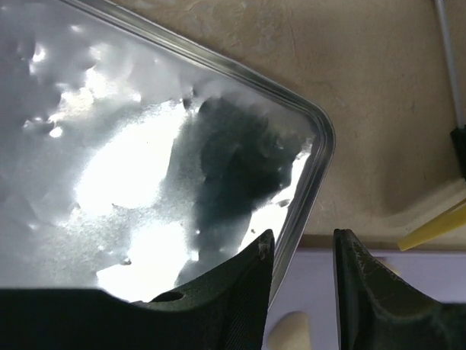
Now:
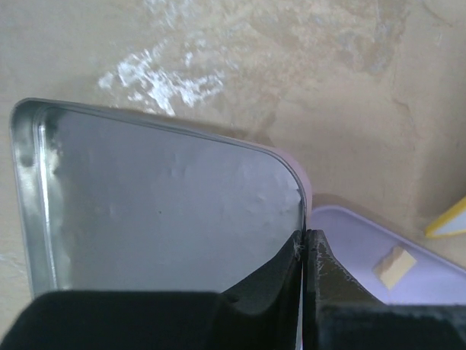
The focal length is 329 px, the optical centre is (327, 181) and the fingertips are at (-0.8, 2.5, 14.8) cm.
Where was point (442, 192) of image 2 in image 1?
[411, 174]
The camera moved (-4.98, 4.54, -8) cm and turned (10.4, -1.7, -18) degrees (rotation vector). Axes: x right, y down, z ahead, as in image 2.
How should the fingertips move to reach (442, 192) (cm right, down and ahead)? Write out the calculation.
Match in image 1: (411, 174)
Lens distortion: small
With the camera's turn undone = (411, 174) rotated by (-10.4, 1.7, 18) degrees = (412, 262)
Shift in y = 262 - 192 = 70 px
Pixels from centre = 262 - 181 = 81 px
Depth = (focal length * move down - pixels from centre * move ahead) / shift = (329 * 4.54 - 81 * (-8)) / 70 = (1493.66 - (-648)) / 70 = 2141.66 / 70 = 30.6 cm
Right of the camera = (x - centre x) * depth / focal length = (442 - 327) * 30.6 / 329 = 10.7 cm
Down from the camera = (y - centre y) * depth / focal length = (192 - 181) * 30.6 / 329 = 1.0 cm
From the fingertips = (right, down, depth) - fingertips = (10.7, 1.0, 30.6) - (-0.8, 2.5, 14.8) = (11.5, -1.5, 15.8) cm
Would closing now pinch that exact spot? no
